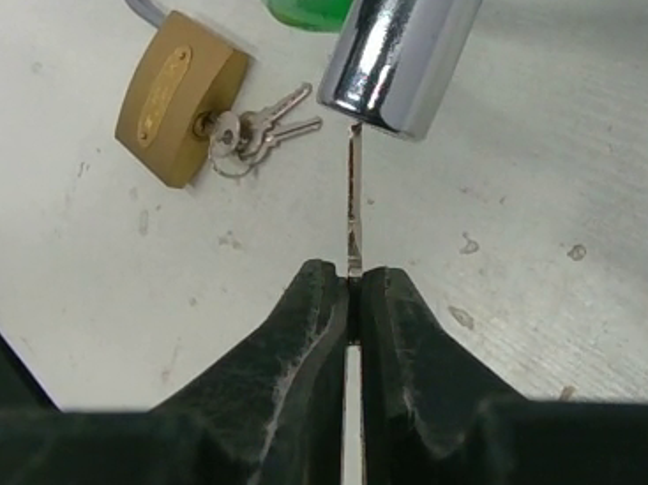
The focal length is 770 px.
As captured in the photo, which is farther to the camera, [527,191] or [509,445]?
[527,191]

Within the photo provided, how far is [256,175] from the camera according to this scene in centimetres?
32.1

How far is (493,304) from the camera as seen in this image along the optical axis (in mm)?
248

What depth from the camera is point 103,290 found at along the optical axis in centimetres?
38.3

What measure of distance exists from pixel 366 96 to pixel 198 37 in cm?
21.7

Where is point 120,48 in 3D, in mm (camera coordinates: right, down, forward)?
(-103, -100, 393)

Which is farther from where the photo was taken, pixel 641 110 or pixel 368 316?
pixel 641 110

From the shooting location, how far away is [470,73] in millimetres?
259

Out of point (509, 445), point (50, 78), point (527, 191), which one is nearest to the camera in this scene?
point (509, 445)

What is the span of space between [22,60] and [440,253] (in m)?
0.31

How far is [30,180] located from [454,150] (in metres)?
0.27

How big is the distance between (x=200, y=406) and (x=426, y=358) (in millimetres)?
29

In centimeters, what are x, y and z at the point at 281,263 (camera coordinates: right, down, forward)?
(-1.6, 0.8, 30.8)

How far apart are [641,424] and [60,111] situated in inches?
16.83

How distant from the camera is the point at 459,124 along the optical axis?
26.0 cm

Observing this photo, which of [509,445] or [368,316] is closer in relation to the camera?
[509,445]

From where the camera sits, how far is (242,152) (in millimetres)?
325

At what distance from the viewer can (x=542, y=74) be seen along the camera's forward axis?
0.24 metres

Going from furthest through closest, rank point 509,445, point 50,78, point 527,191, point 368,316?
point 50,78
point 527,191
point 368,316
point 509,445

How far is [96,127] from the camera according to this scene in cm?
40.0

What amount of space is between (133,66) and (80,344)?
0.463 feet

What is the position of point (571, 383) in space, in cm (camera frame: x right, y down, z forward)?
(7.4, 4.2, 22.9)

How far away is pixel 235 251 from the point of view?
1.068 feet
